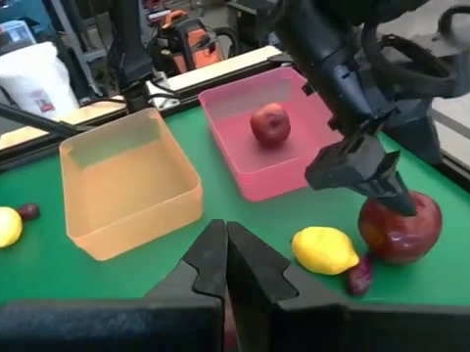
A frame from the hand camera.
How far forward, along the gripper's axis, is the red apple at (399, 236) from the tips of the jaws? A rough figure will do. Spell it out.
seventeen centimetres
In this wrist-cam shot, is the lemon at (324, 250) on the left or the right side of the fingers?
right
Q: lateral offset of the red apple at (399, 236) from the end effector's fingertips. A rough figure will do. Spell it out.
right: nineteen centimetres
Does the robot need to move its hand up or down, as its camera sees things, to point at the red apple at (399, 236)?
down
Which one, up or down in the camera frame, makes the tool point straight at the lemon at (324, 250)?
down
